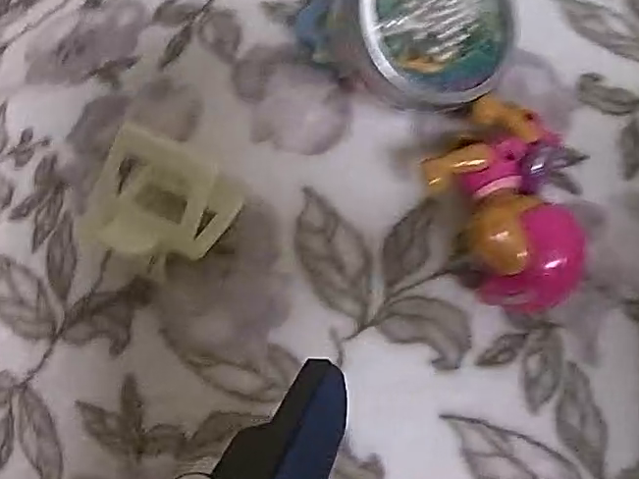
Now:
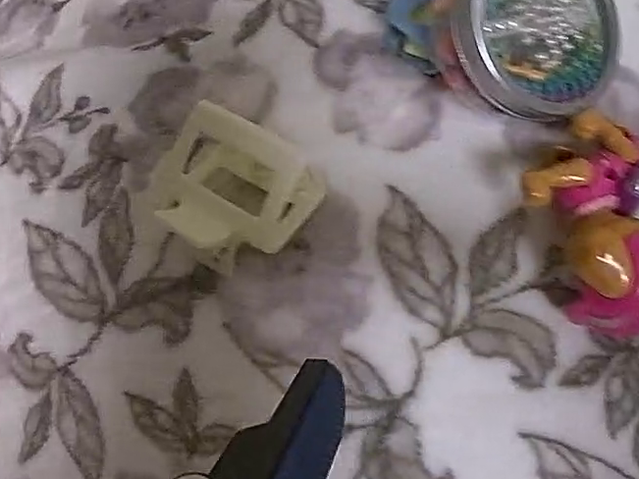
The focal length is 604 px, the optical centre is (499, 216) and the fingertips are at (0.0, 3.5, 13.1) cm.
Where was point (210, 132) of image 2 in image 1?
[136, 152]
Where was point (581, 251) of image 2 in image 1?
[478, 232]
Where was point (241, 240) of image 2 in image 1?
[169, 250]
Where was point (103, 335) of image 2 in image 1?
[55, 350]
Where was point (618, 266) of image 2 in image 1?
[515, 243]
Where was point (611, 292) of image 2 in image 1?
[510, 270]
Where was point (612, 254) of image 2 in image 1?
[508, 232]
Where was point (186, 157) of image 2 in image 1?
[117, 177]
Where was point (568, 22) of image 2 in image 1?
[462, 13]
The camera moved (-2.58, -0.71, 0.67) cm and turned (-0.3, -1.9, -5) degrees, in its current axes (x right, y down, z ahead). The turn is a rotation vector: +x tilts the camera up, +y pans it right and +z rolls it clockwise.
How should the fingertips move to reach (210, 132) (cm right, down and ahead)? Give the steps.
Match in image 1: (136, 152)
Lens distortion: too large to triangulate
Depth by eye ≈ 18.9 cm
Right of the camera ≈ -9.9 cm
Down from the camera ≈ -2.9 cm
Offset = (right, down, depth) - fingertips = (-9.9, -2.9, 18.9) - (0.0, 3.5, 13.1) = (-9.9, -6.4, 5.8) cm
Between the fingers? no
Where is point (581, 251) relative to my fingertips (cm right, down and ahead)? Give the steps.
Match in image 1: (478, 232)
Lens distortion: small
Without the rotation = (478, 232) rotated by (0.3, 1.9, 5) degrees = (497, 228)
Parallax in x = 497 - 581 = -84 px
Pixels from centre = 497 - 499 = -2 px
Depth = (focal length · move right - pixels from centre · move ahead) / parallax = (604 · (-2.58) - (-2) · 0.67) / (-84) = (-1558.32 - (-1.34)) / (-84) = -1556.98 / (-84) = 18.5 cm
Right of the camera = (x - centre x) · depth / focal length = (581 - 499) · 18.5 / 604 = 2.5 cm
Down from the camera = (y - centre y) · depth / focal length = (251 - 216) · 18.5 / 604 = 1.1 cm
Offset = (right, down, depth) - fingertips = (2.5, 1.1, 18.5) - (0.0, 3.5, 13.1) = (2.5, -2.4, 5.4) cm
Between the fingers? no
